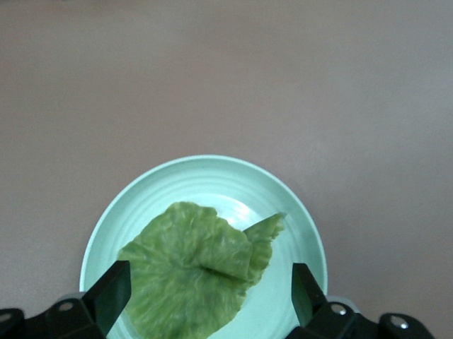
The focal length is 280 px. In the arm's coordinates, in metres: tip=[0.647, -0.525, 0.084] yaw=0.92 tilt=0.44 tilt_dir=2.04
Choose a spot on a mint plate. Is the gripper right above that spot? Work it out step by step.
Mint plate: pixel (206, 163)
Where the gripper would land: (199, 271)
Gap right in the picture ≈ 0.004 m
Gap up in the picture ≈ 0.097 m
Picture right, in the arm's axes = (cos(yaw), sin(yaw)) = (cos(0.92), sin(0.92)) = (0.606, 0.796)
Picture up, in the arm's axes = (-sin(yaw), cos(yaw)) = (-0.796, 0.606)
Move = gap right × picture right + gap up × picture up = 0.004 × (0.606, 0.796) + 0.097 × (-0.796, 0.606) = (-0.075, 0.062) m
New position = tip + move = (0.647, -0.525) + (-0.075, 0.062) = (0.572, -0.463) m
Distance to move = √((-0.075)² + 0.062²) = 0.097 m
Lined up (within 0.02 m)? 0.097 ≥ 0.02, so no
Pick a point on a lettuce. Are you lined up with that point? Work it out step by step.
Lettuce: pixel (198, 276)
Where the gripper would land: (199, 271)
Gap right in the picture ≈ -0.001 m
Gap up in the picture ≈ -0.003 m
Picture right, in the arm's axes = (cos(yaw), sin(yaw)) = (cos(0.92), sin(0.92)) = (0.606, 0.796)
Picture up, in the arm's axes = (-sin(yaw), cos(yaw)) = (-0.796, 0.606)
Move = gap right × picture right + gap up × picture up = -0.001 × (0.606, 0.796) + (-0.003) × (-0.796, 0.606) = (0.002, -0.003) m
New position = tip + move = (0.647, -0.525) + (0.002, -0.003) = (0.649, -0.528) m
Distance to move = √(0.002² + (-0.003)²) = 0.004 m
Lined up (within 0.02 m)? 0.004 < 0.02, so yes
